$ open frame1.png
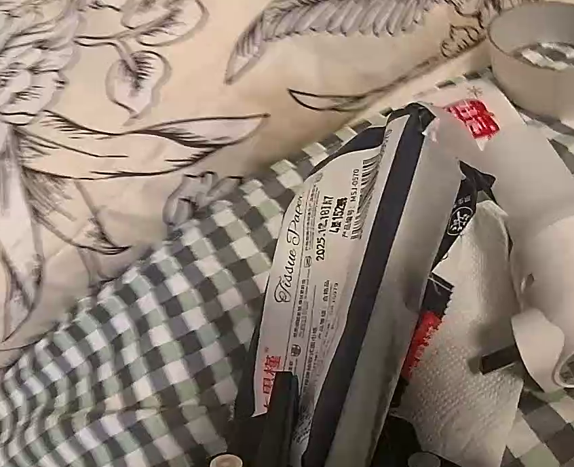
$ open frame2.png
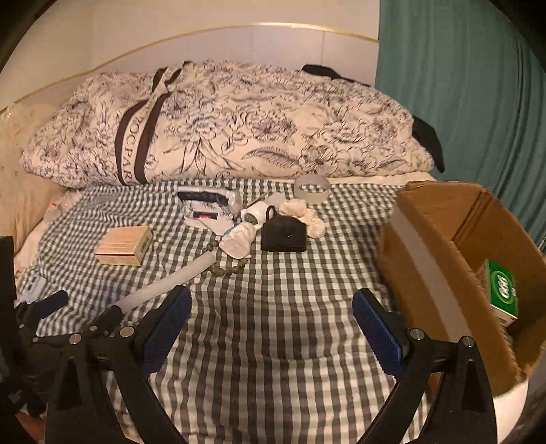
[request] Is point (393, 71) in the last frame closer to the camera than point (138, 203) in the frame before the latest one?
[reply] no
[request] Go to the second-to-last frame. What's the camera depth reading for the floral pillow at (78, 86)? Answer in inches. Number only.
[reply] 7.4
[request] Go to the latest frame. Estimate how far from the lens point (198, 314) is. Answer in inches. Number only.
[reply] 9.8
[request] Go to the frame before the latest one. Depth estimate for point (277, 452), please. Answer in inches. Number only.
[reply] 3.0
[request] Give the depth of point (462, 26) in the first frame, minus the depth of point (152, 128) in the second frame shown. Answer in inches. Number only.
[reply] -10.0
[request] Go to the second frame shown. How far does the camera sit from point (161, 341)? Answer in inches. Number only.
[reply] 2.8
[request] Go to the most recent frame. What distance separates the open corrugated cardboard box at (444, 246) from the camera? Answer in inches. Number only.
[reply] 6.0
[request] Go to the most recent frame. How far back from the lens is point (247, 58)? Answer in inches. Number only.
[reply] 34.8
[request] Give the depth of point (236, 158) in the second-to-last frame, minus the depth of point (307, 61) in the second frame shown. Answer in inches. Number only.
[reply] -26.5
